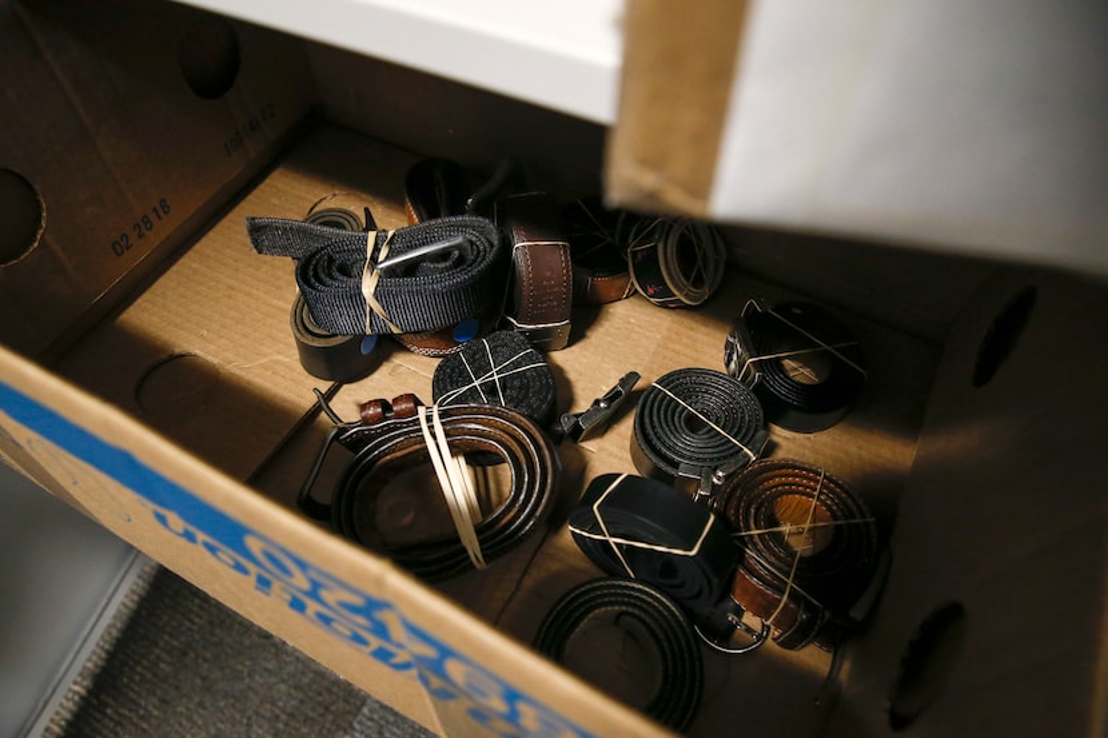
Query: how big is the coiled leather belt at (410, 449) lengthwise
[cm] Round it.
Result: 13
Query: The navy woven belt at (398, 291), length end to end? [cm] Round it.
Result: 13
